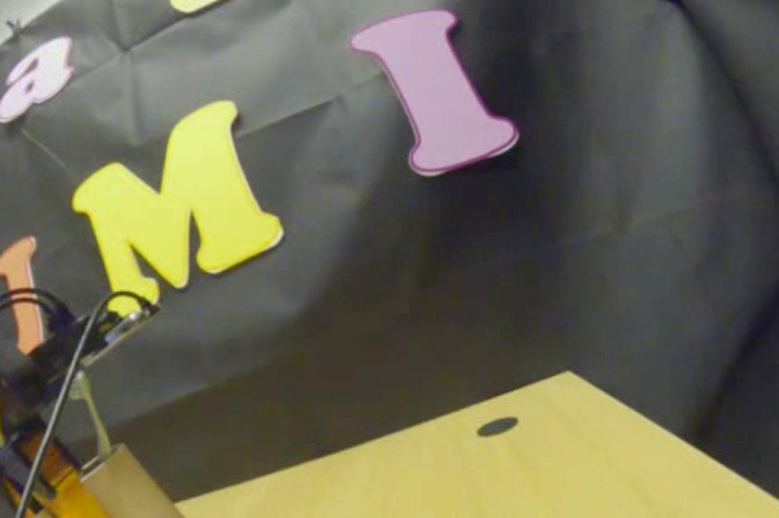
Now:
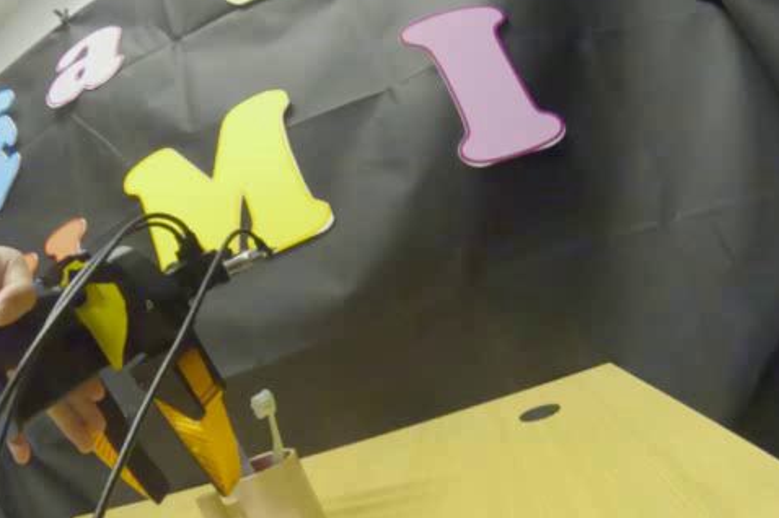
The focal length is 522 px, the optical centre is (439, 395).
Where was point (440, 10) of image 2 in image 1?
[392, 15]
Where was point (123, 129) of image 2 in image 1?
[71, 144]
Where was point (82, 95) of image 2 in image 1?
[31, 109]
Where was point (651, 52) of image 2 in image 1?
[606, 55]
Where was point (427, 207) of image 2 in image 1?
[377, 219]
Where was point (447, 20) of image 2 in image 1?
[398, 25]
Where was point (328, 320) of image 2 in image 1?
[280, 336]
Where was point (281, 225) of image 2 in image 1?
[230, 240]
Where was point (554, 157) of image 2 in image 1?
[507, 164]
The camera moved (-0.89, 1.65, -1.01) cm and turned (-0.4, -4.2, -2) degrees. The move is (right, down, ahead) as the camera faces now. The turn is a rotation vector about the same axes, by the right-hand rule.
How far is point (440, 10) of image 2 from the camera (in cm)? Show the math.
Same point in image 1: (392, 15)
Lens distortion: too large to triangulate
Estimated depth ~ 62.5 cm
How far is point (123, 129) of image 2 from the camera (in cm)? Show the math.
Same point in image 1: (71, 144)
Lens distortion: too large to triangulate
Estimated depth ~ 75.0 cm
